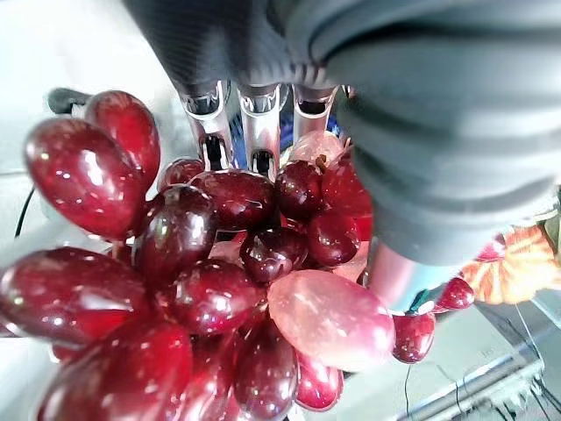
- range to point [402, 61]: 4.7 centimetres.
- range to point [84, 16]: 52.3 centimetres.
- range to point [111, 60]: 58.5 centimetres.
